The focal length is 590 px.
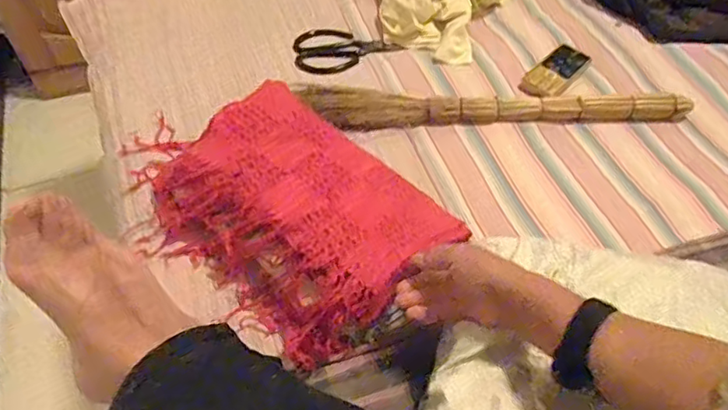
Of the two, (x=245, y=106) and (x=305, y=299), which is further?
(x=245, y=106)

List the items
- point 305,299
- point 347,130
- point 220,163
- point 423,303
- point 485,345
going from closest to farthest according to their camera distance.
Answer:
1. point 485,345
2. point 423,303
3. point 305,299
4. point 220,163
5. point 347,130

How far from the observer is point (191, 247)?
0.737 meters

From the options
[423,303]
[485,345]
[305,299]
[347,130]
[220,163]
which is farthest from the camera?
[347,130]

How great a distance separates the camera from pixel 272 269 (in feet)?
2.227

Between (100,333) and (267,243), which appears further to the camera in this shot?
(267,243)

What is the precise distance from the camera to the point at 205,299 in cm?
72.3

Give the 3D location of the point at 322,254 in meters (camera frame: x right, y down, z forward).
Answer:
(-0.043, 0.053, 0.634)

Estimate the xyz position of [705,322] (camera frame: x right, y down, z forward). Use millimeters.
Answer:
(320, 110, 527)

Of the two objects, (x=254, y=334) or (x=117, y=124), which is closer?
(x=254, y=334)

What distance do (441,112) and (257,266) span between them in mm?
328

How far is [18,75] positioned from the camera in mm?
1603

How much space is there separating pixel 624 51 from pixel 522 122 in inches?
9.34

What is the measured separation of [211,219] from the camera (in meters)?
0.723

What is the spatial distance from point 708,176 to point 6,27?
5.198ft

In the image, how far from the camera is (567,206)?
725 mm

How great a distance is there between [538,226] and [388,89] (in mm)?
306

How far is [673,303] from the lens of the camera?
546 millimetres

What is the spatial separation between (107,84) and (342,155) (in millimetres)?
427

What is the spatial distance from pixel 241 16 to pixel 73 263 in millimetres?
585

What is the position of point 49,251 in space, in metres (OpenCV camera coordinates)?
(-0.267, 0.041, 0.531)

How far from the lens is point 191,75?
91.6cm

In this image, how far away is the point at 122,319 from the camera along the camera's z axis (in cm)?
56.3
